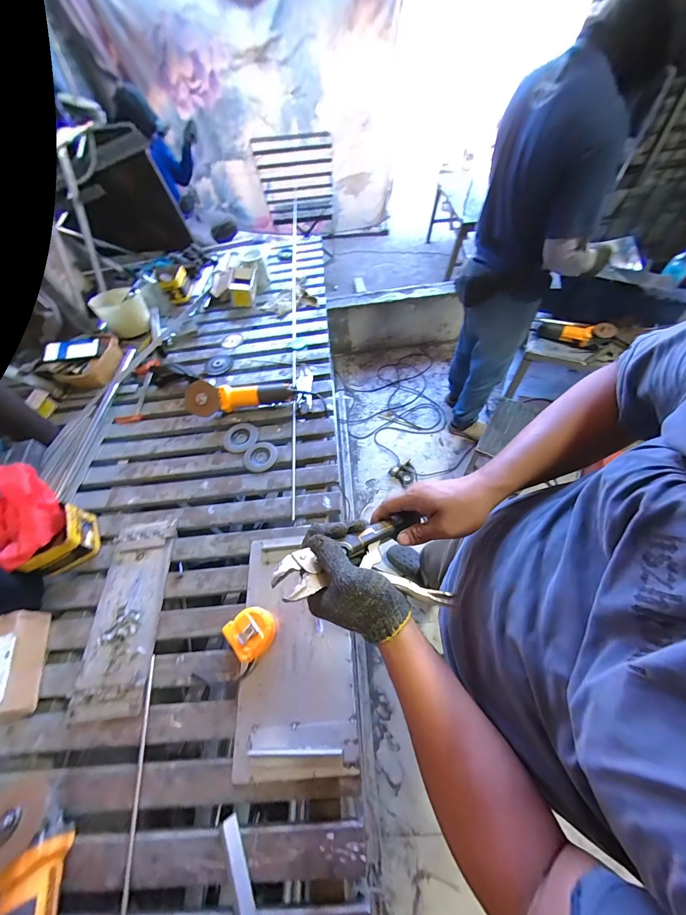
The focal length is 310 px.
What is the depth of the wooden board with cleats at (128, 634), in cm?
62.7
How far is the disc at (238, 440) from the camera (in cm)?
83.4
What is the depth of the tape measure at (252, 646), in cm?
57.0
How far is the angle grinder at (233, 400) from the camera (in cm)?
87.0
